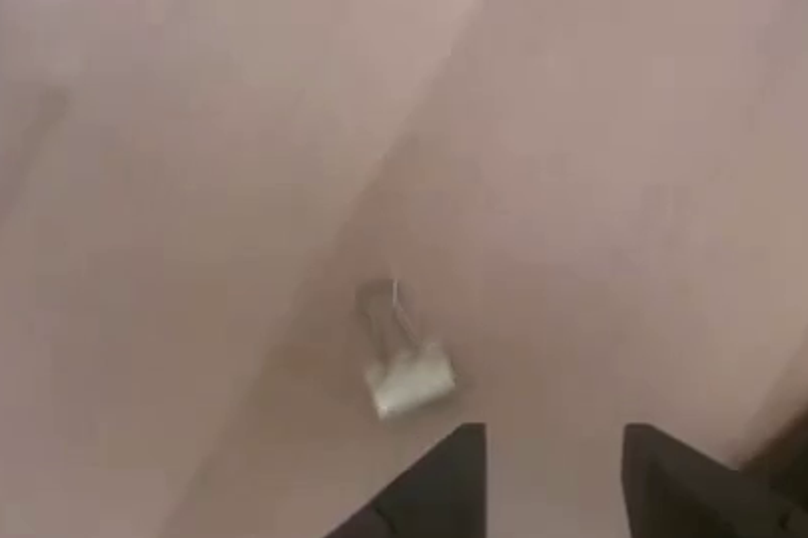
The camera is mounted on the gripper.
Which way must you shift to be aligned with the small white binder clip at column 407, row 371: left or right?
=> left
how much further forward from the gripper tips to the small white binder clip at column 407, row 371
[meters] Leave out the unit.
=> 0.020
